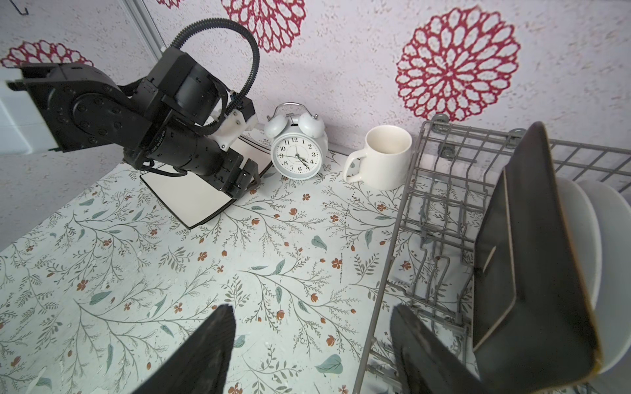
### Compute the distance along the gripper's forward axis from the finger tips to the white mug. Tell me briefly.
299 mm in the pointing direction.

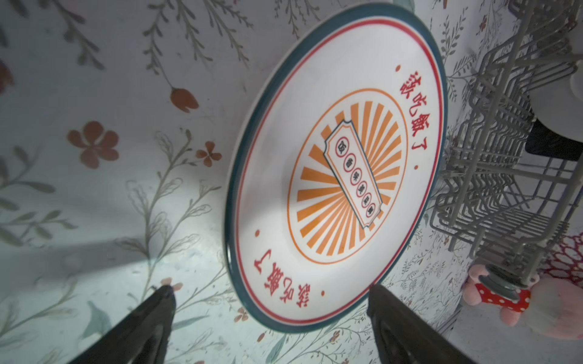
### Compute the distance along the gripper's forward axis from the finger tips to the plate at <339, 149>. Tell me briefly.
54 mm in the pointing direction.

